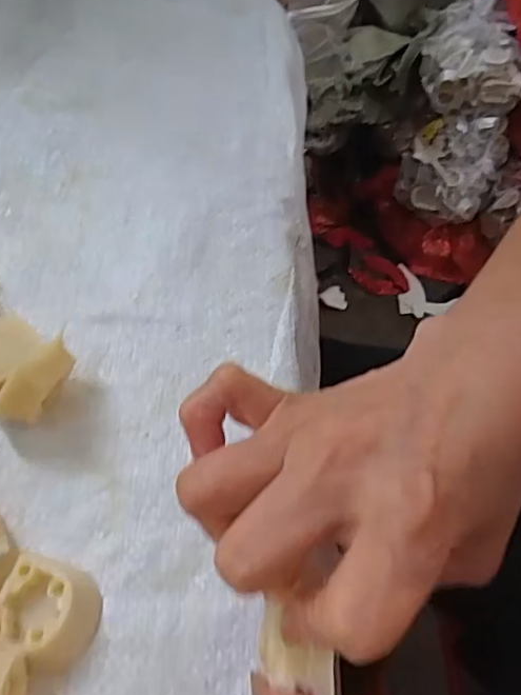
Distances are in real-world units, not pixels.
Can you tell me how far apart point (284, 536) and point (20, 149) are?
0.328m

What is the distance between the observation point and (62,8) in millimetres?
479

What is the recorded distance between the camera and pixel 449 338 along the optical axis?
9.11 inches

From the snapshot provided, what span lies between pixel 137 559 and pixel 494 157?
111.7 cm

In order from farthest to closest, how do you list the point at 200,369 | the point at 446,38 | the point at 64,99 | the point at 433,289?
the point at 433,289
the point at 446,38
the point at 64,99
the point at 200,369

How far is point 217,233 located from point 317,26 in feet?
2.717

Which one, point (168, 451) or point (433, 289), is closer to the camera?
point (168, 451)

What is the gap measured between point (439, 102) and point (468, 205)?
209mm

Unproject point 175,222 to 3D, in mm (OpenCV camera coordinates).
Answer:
(-51, -74, 367)

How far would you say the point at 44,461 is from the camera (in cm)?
29.7

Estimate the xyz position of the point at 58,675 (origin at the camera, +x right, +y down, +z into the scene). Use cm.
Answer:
(-7.6, 12.2, 25.3)

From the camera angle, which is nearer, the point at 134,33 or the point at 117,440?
the point at 117,440

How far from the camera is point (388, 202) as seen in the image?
1.263m

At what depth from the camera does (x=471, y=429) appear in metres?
0.190

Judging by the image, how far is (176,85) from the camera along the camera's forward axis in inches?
17.12

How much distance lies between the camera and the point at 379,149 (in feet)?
4.145

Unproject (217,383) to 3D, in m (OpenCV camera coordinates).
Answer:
(-0.014, 0.012, 0.212)

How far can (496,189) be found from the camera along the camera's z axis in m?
1.158

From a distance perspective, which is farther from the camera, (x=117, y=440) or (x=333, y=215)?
(x=333, y=215)

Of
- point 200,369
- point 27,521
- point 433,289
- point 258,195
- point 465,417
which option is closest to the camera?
point 465,417

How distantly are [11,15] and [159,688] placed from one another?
0.490m

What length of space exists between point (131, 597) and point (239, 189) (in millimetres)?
233

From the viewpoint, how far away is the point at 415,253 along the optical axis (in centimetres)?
126.2
